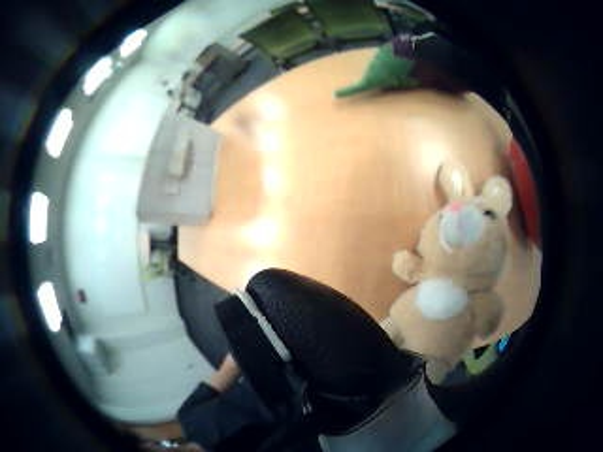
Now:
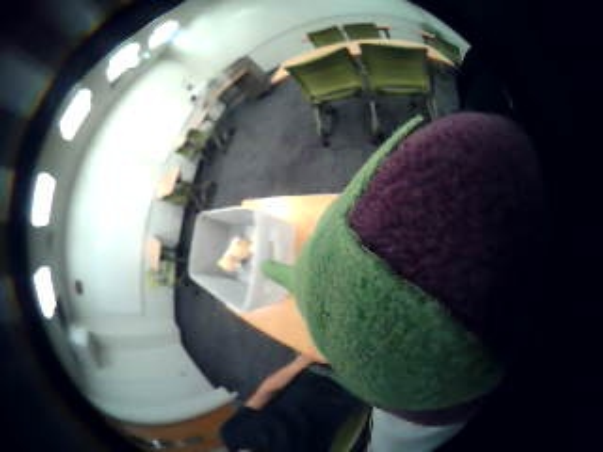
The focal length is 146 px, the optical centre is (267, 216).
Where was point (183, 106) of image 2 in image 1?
[161, 102]
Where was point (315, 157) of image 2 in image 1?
hidden
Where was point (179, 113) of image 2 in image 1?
[158, 110]
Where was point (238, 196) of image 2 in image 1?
hidden
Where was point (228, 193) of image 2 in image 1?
hidden
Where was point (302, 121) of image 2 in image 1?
hidden
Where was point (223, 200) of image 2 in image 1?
hidden
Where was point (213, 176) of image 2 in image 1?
hidden
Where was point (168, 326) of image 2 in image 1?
[173, 320]
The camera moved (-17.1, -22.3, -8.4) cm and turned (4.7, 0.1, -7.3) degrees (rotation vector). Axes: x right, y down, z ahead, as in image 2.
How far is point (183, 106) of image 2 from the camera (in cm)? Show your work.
Match in image 1: (161, 102)
Lens distortion: too large to triangulate
Depth by eye ≈ 263.7 cm
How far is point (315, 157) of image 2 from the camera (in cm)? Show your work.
Match in image 1: hidden, so can't triangulate
Depth by eye ≈ 136.5 cm
